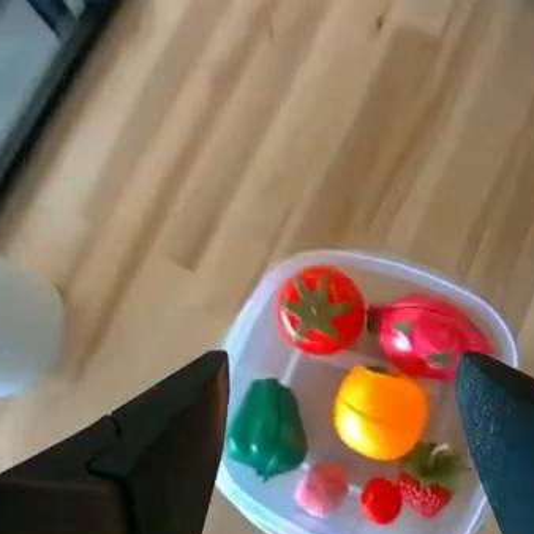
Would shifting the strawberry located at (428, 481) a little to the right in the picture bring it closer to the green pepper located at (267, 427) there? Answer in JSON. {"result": "no"}
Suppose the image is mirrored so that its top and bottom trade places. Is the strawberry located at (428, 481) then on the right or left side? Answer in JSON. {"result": "right"}
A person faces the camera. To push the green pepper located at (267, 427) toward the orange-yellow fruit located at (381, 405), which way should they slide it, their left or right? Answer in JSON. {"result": "left"}
